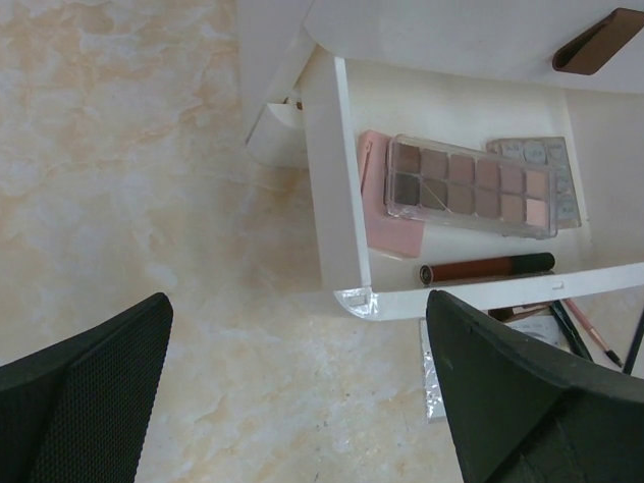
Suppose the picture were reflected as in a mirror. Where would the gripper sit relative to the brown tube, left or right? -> right
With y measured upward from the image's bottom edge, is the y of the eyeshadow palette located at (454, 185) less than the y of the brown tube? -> no
